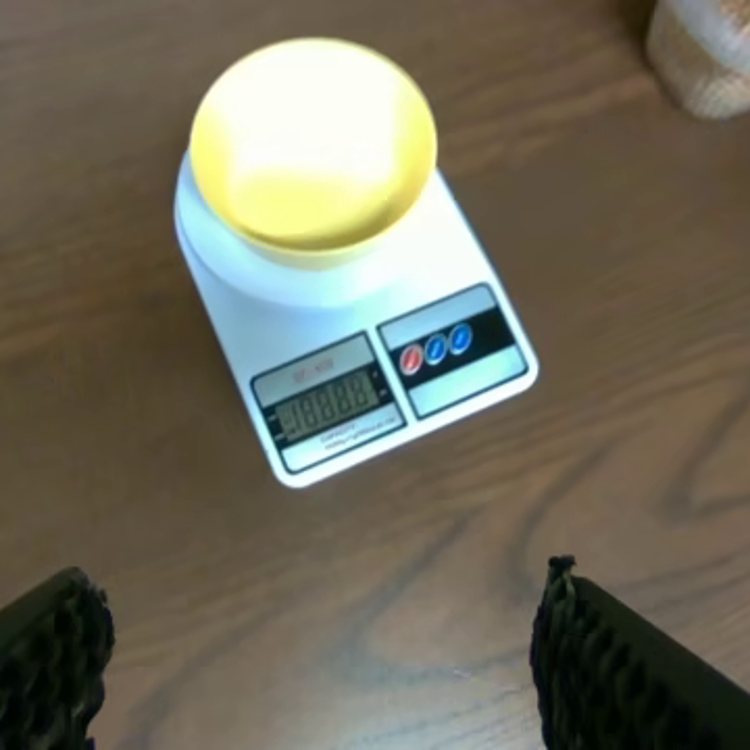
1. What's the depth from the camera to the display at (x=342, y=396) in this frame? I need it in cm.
~35.5 centimetres.
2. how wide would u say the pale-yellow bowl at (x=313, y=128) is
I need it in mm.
~115 millimetres.
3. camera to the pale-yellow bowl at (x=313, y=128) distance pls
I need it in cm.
~36.5 centimetres.
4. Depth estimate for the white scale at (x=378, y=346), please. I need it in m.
~0.361 metres.
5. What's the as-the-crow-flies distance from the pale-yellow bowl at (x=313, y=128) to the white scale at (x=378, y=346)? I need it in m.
~0.123 metres.
